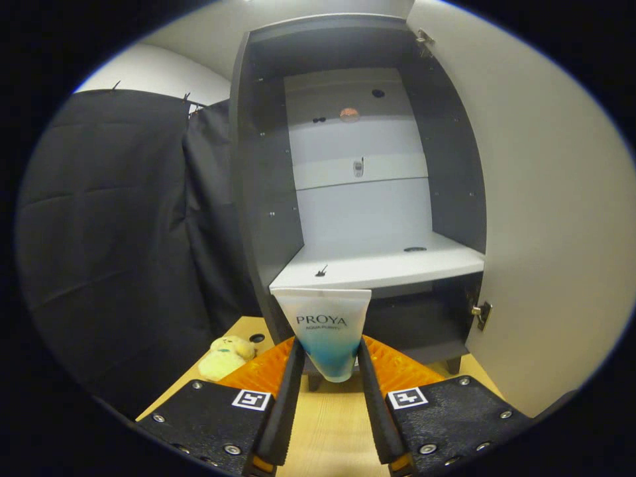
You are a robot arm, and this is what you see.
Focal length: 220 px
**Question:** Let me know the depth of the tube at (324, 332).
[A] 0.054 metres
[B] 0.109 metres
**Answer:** B

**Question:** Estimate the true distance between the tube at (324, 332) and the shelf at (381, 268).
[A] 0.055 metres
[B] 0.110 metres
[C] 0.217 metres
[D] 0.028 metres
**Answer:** C

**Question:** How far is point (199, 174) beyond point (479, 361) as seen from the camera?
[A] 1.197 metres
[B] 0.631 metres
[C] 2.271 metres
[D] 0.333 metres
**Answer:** B

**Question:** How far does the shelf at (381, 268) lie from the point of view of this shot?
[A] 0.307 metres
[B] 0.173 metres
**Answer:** A

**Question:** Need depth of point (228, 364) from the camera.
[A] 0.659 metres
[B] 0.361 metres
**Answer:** B

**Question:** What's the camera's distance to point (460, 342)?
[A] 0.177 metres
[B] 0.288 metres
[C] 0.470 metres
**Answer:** B

